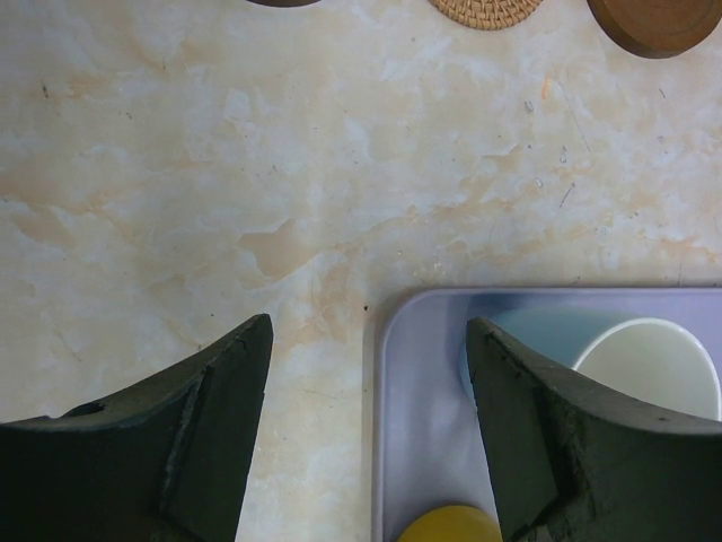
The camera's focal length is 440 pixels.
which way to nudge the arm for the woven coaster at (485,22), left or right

right

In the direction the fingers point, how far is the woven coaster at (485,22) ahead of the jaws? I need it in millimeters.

200mm

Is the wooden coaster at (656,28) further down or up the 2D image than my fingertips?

up

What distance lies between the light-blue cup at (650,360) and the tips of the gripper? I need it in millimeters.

137mm

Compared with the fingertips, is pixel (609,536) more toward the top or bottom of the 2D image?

bottom

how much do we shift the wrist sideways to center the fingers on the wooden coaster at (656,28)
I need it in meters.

right: 0.185m

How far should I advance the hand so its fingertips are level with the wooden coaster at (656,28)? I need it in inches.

8.8in

